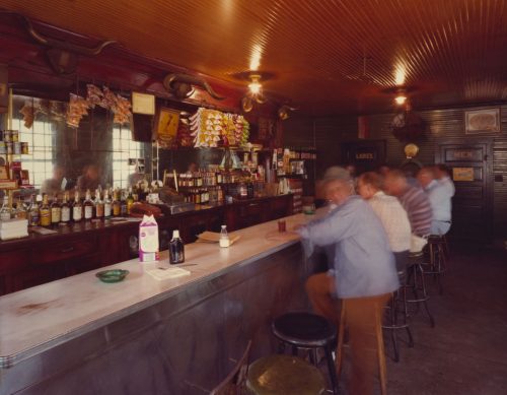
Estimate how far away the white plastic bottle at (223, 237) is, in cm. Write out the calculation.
Edges: (224, 224), (224, 247)
Actual size ~ 18.3 cm
Size in the image = 247 - 224 = 23 px
Focal length ~ 390 px
Depth = focal length * actual size / size in the image = 390 * 18.3 / 23 = 310.3 cm
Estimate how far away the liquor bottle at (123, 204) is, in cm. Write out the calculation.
Edges: (122, 189), (123, 215)
Actual size ~ 33.8 cm
Size in the image = sqrt((123 - 122)**2 + (215 - 189)**2) = 26 px
Depth = focal length * actual size / size in the image = 390 * 33.8 / 26 = 507.0 cm
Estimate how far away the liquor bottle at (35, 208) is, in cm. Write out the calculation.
Edges: (36, 194), (32, 226)
Actual size ~ 34.0 cm
Size in the image = sqrt((36 - 32)**2 + (226 - 194)**2) = 32 px
Depth = focal length * actual size / size in the image = 390 * 34.0 / 32 = 414.4 cm
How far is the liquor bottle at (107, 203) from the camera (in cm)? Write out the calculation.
Edges: (107, 189), (107, 217)
Actual size ~ 35.6 cm
Size in the image = 217 - 189 = 28 px
Depth = focal length * actual size / size in the image = 390 * 35.6 / 28 = 495.9 cm
